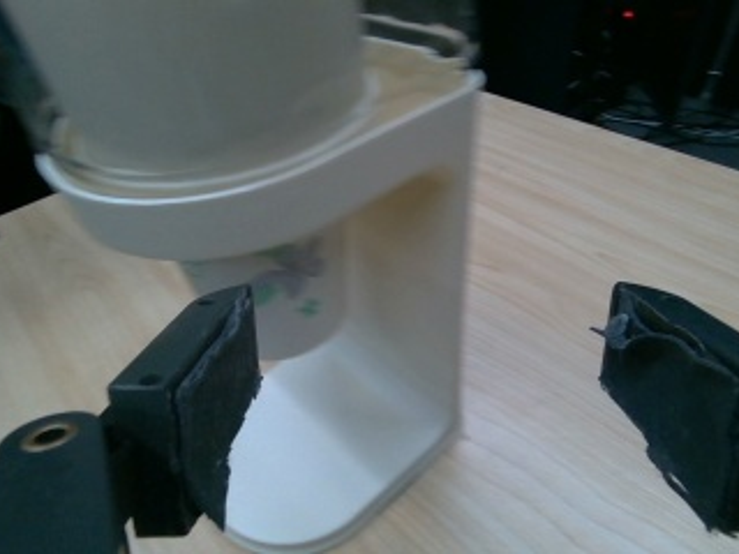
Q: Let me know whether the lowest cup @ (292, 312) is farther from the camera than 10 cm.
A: Yes
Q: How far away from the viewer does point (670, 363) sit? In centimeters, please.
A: Its depth is about 7.5 cm.
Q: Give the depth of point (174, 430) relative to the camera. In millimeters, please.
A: Around 66 mm.
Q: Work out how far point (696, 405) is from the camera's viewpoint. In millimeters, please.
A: It's roughly 71 mm from the lens.
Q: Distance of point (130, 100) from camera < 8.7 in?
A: Yes
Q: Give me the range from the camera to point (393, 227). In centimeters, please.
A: About 20.0 cm from the camera.
